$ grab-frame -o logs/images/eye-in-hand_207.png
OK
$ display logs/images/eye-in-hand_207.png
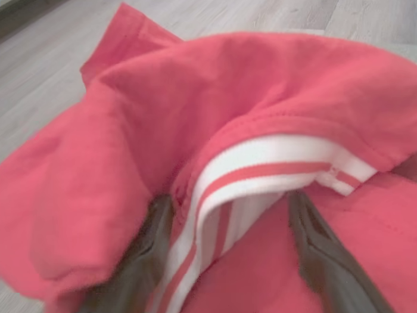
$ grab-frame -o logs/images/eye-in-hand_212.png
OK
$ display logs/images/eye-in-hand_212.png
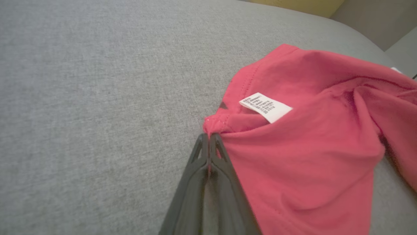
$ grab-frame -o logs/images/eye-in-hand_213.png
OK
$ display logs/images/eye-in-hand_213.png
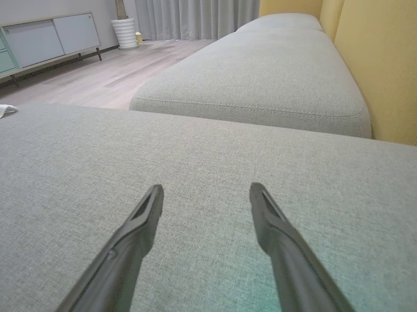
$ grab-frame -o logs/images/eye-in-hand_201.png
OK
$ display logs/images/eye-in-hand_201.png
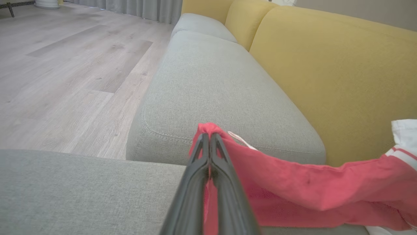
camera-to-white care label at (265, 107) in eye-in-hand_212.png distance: 124 mm
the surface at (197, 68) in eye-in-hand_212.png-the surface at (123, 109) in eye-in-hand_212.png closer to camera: the surface at (123, 109) in eye-in-hand_212.png
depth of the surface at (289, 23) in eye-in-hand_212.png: 262 mm
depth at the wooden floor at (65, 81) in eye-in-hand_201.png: 940 mm
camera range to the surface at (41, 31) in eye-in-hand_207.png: 1537 mm
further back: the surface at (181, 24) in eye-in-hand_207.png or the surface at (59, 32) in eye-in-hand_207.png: the surface at (59, 32) in eye-in-hand_207.png
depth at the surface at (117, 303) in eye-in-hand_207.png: 67 mm
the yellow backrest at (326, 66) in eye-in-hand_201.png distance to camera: 565 mm
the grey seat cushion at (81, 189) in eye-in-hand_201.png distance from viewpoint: 194 mm
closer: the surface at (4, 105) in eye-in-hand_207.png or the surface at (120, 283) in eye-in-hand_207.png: the surface at (120, 283) in eye-in-hand_207.png
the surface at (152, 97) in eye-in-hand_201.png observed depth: 430 mm
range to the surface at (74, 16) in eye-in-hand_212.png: 139 mm
